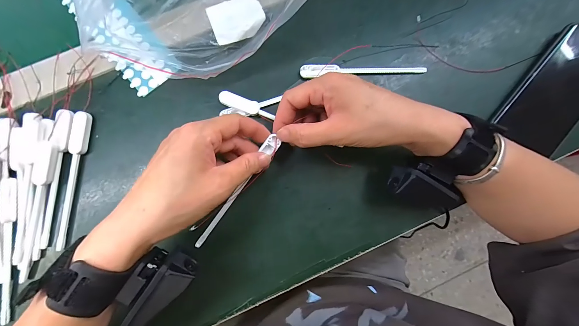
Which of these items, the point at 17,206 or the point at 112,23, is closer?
the point at 17,206

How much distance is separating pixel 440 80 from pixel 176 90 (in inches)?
11.96

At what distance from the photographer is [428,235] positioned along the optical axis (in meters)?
0.985

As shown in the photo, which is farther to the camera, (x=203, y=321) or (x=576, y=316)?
(x=203, y=321)

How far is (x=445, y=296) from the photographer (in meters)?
0.991

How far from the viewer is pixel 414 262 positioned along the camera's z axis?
0.993m

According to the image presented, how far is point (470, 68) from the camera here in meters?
0.290

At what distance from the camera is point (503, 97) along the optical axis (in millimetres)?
292

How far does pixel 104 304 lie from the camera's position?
0.179 metres

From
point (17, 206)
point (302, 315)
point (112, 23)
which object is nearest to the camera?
point (17, 206)

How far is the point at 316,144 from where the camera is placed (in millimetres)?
223

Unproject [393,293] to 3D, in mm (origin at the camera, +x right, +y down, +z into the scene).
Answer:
(127, 160, 308)

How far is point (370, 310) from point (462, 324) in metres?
0.088

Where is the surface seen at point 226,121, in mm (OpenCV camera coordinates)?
(-53, -35, 211)

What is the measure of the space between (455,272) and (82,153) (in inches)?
47.17

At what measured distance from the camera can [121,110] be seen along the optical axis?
27.9 centimetres

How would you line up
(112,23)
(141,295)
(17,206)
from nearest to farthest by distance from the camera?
1. (141,295)
2. (17,206)
3. (112,23)

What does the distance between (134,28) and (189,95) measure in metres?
0.100

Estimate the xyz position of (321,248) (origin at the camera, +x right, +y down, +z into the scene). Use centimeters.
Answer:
(3.5, 9.3, 27.4)

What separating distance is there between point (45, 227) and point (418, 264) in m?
1.110

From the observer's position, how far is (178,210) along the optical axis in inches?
6.95

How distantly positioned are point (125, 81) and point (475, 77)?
15.85 inches
